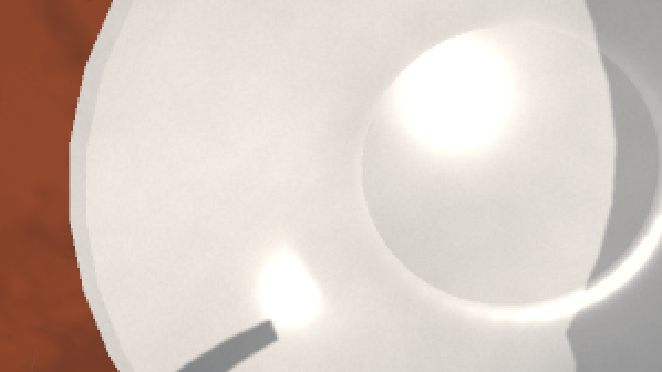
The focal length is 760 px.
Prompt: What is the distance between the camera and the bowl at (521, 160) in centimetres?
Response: From the viewpoint of this photo, the bowl at (521, 160) is 18.1 cm away.

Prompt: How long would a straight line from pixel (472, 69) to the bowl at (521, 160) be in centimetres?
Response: Taking depth into account, pixel (472, 69) and the bowl at (521, 160) are 2.6 cm apart.

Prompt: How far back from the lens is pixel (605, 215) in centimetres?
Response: Measured from the camera, pixel (605, 215) is 18.3 cm away.

